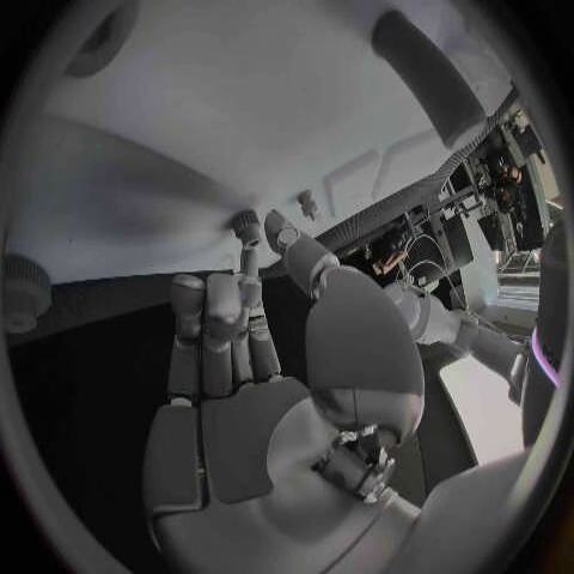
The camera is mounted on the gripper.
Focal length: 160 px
[INFO] depth order the small round peg near (248, 223) vs point (274, 260) - farther: Point (274, 260)
[INFO] camera depth of point (286, 175): 3.9 inches
[INFO] point (224, 189) ↔ the small round peg near (248, 223) distance: 1.4 inches
[INFO] point (224, 189) depth: 3.4 inches
[INFO] point (348, 126) z distance from camera: 2.8 inches
[INFO] camera-to-point (156, 232) distance: 3.3 inches
